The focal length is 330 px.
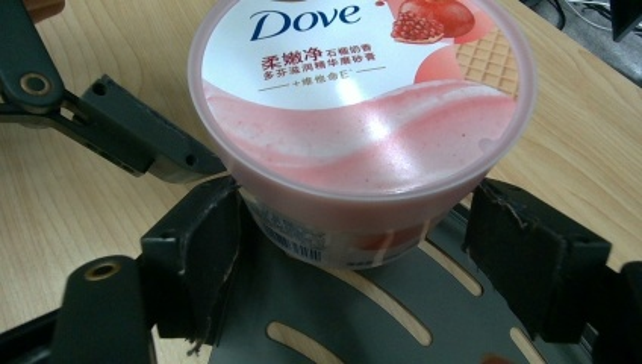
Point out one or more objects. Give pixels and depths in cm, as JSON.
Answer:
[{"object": "tub", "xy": [356, 114], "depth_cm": 6.9}, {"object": "dark grey slotted plate", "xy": [364, 311], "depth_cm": 16.6}]

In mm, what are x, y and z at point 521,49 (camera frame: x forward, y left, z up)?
(76, -47, 31)

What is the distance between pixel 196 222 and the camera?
0.207 feet

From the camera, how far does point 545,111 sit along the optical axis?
0.251 m

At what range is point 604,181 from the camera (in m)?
0.224

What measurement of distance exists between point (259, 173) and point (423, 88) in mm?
40

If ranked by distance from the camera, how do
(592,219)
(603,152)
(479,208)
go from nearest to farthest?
(479,208)
(592,219)
(603,152)

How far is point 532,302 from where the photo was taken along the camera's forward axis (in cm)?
7.2

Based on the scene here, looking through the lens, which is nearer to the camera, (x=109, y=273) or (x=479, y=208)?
(x=109, y=273)

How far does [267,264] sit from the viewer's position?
0.563 feet

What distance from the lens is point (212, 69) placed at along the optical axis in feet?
0.257

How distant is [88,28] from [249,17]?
0.223 meters

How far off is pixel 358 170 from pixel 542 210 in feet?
0.150

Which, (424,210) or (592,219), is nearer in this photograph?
(424,210)

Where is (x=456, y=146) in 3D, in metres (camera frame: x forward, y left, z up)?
(0.065, -0.027, 0.007)

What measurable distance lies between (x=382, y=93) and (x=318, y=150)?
20 millimetres

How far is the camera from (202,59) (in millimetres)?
79

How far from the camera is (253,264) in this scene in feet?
0.561
